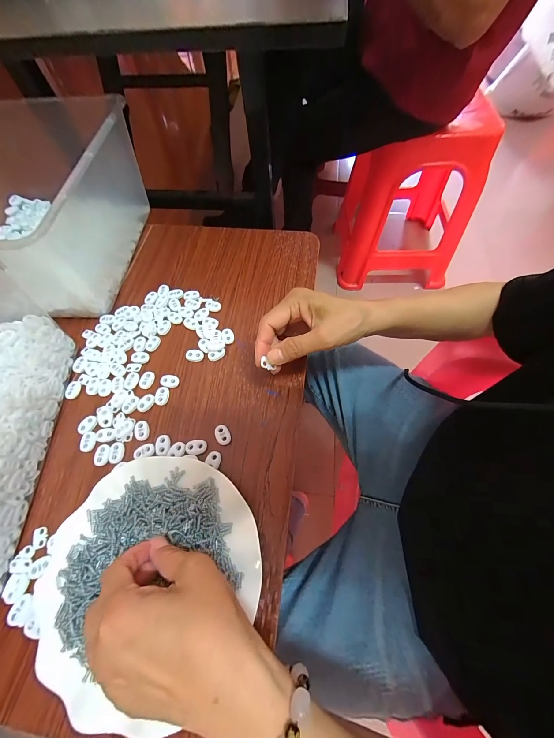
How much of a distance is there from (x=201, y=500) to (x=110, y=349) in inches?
8.98

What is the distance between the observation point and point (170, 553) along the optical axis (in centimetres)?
21.8

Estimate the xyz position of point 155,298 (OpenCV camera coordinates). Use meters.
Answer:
(-0.172, -0.099, 0.394)

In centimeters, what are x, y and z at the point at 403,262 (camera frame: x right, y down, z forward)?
(43.0, -36.4, 94.8)

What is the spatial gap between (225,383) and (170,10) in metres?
0.48

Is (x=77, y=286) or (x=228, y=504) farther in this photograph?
(x=77, y=286)

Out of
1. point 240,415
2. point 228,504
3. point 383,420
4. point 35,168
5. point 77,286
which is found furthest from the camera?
point 35,168

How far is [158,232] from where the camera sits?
463 mm

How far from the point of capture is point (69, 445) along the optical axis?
0.32m

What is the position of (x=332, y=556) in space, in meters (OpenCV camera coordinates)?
(0.074, 0.252, 0.374)

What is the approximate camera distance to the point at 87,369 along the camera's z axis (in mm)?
352

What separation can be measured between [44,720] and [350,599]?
29.8 cm

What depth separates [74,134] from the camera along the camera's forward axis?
1.391ft

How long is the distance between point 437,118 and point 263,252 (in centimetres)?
60.7

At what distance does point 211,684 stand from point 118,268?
46.6cm

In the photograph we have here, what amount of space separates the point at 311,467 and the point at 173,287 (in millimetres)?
732

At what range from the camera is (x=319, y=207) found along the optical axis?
1169 millimetres

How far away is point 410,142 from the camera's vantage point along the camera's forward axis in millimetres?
669

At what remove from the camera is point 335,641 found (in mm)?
318

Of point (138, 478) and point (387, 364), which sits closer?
point (138, 478)

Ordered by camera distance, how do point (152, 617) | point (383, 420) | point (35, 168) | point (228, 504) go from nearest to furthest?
point (152, 617), point (228, 504), point (383, 420), point (35, 168)

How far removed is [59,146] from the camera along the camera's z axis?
0.44m
